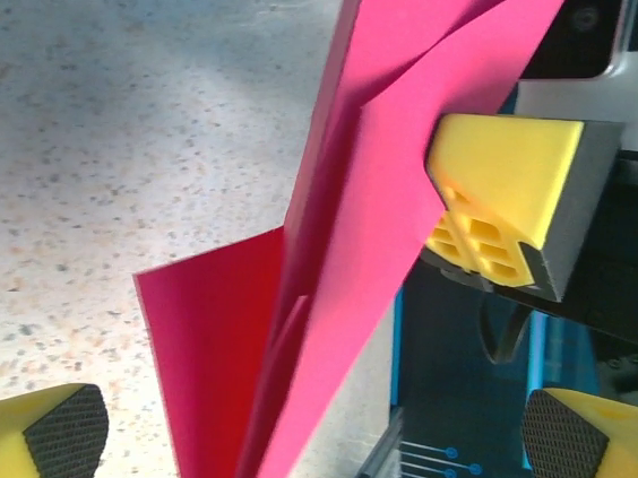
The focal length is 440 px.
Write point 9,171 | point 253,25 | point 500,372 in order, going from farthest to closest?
1. point 500,372
2. point 253,25
3. point 9,171

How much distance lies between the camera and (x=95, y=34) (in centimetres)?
18.1

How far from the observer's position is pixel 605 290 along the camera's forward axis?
150mm

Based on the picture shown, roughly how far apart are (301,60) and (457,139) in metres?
0.28

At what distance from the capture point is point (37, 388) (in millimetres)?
163

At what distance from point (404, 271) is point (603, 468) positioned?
61 millimetres

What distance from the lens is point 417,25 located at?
0.330 ft

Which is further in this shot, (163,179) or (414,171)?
(163,179)

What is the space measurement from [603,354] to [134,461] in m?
0.24

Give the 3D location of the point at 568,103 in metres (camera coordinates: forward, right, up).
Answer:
(0.174, 0.097, 0.053)

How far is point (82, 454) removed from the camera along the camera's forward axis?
0.274 ft

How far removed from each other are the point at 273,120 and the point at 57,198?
181mm

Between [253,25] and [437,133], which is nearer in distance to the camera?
[437,133]

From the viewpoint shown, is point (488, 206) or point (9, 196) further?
point (9, 196)

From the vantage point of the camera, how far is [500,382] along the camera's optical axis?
0.69 m

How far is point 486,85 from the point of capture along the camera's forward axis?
122 mm

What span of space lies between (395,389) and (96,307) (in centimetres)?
66.0

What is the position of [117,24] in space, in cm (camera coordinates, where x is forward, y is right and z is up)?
(19.1, -8.9, 9.4)

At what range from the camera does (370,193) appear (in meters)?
0.10

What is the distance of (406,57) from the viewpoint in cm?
10.2

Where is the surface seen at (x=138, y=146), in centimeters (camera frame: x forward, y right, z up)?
(20.5, -8.5, 4.4)

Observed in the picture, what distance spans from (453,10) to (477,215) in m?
0.05

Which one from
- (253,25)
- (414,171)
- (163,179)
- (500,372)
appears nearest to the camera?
(414,171)
